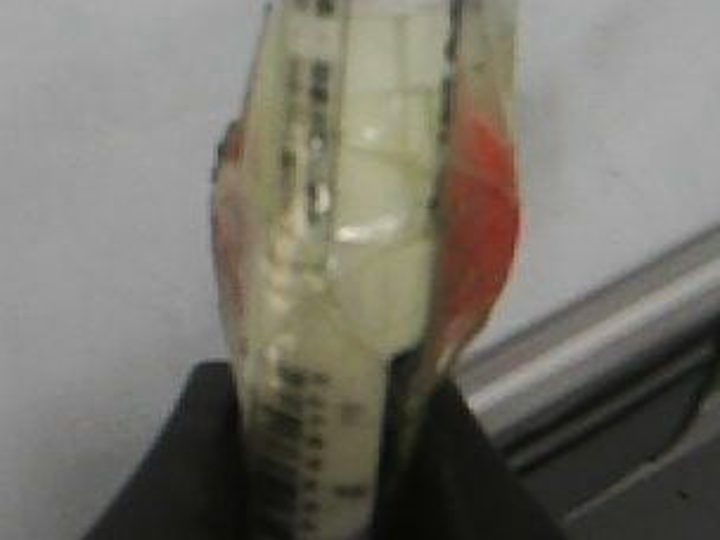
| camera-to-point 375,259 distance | 0.089 m. |
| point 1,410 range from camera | 0.222 m. |
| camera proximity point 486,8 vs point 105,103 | Point 486,8. |
